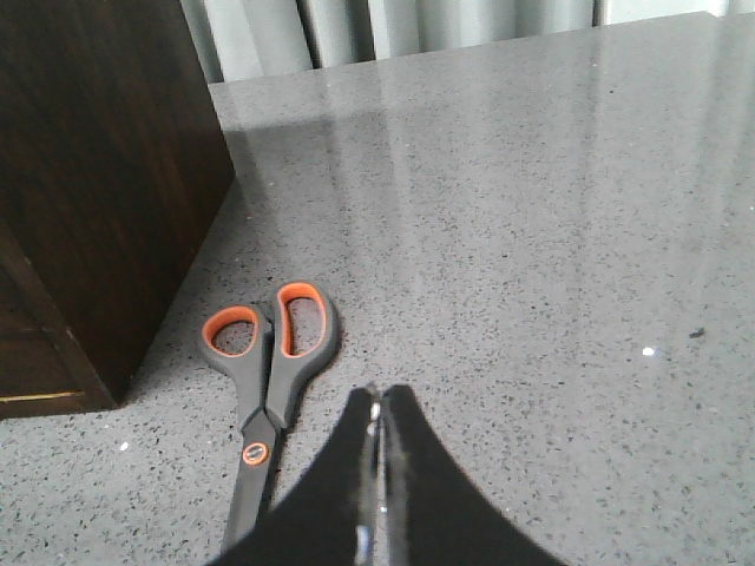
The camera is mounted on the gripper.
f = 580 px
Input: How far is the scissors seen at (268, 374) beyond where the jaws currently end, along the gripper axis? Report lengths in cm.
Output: 15.8 cm
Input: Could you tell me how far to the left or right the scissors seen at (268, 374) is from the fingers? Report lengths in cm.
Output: 5.6 cm left
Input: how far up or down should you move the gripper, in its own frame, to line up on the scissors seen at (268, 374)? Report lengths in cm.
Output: 8.1 cm down
